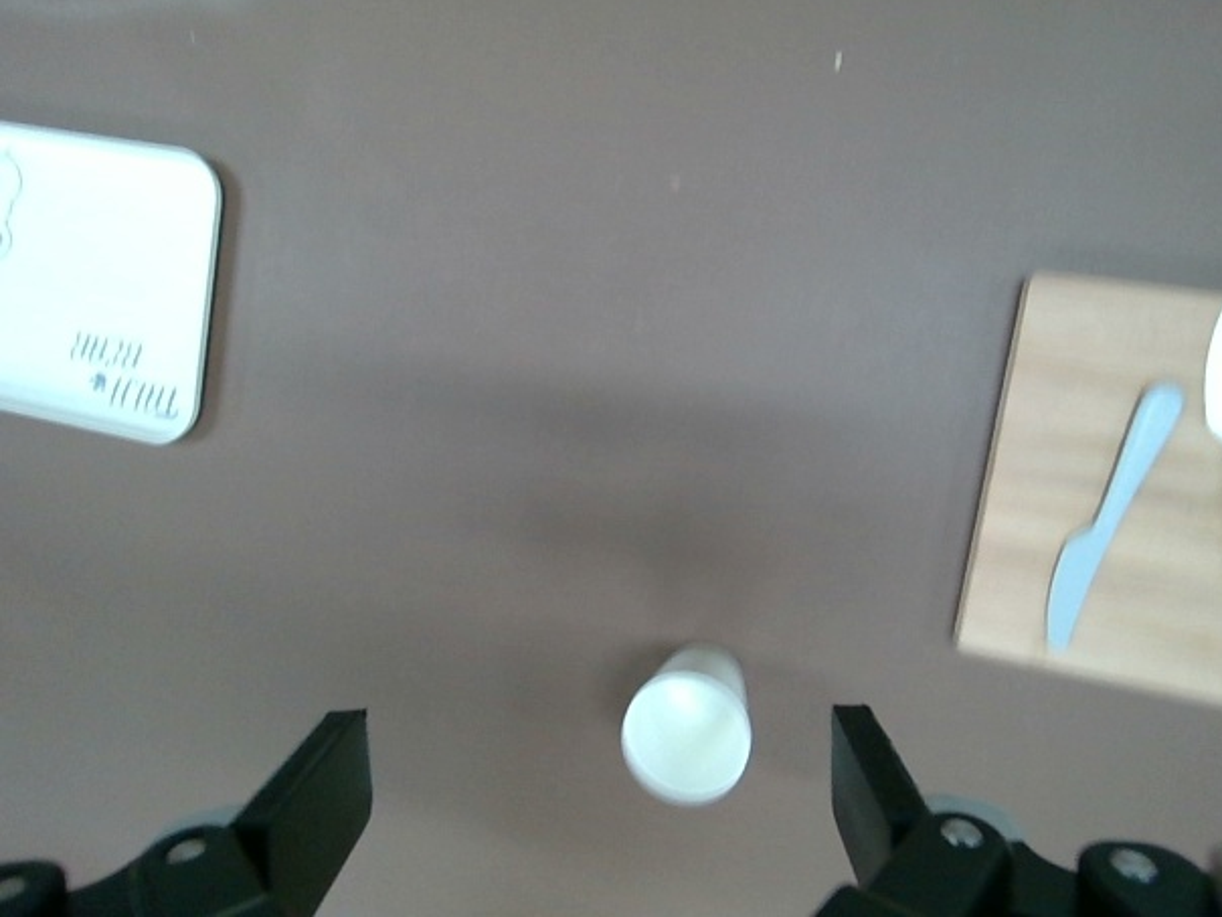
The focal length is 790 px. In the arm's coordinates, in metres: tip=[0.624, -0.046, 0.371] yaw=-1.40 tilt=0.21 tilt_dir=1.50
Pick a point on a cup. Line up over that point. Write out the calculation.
Cup: pixel (684, 729)
Where the gripper would land: (744, 486)
Offset right in the image ≈ -0.030 m
Offset up in the image ≈ -0.140 m
Image right, in the arm's axes = (cos(yaw), sin(yaw)) = (cos(-1.40), sin(-1.40)) = (0.170, -0.985)
Image up, in the arm's axes = (-sin(yaw), cos(yaw)) = (0.985, 0.170)
Move = offset right × image right + offset up × image up = -0.030 × (0.170, -0.985) + (-0.140) × (0.985, 0.170) = (-0.143, 0.006) m
Goal = tip + move = (0.624, -0.046) + (-0.143, 0.006) = (0.481, -0.040) m
Length of the move = √((-0.143)² + 0.006²) = 0.143 m
Lined up before the move (within 0.02 m)? 0.143 ≥ 0.02, so no
